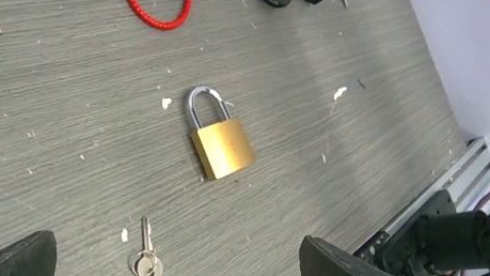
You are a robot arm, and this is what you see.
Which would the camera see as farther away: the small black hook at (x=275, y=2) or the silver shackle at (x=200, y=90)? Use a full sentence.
Comparing how far the small black hook at (x=275, y=2) and the silver shackle at (x=200, y=90) are from the camera, the farther is the small black hook.
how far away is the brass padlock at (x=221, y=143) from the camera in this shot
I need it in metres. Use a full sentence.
From the lens, the brass padlock at (x=221, y=143) is about 0.314 metres away.
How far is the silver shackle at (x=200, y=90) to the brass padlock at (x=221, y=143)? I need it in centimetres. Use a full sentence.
The silver shackle at (x=200, y=90) and the brass padlock at (x=221, y=143) sit about 5.0 centimetres from each other.
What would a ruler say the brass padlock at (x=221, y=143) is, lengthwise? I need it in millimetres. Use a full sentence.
The estimate for the length of the brass padlock at (x=221, y=143) is 75 millimetres.
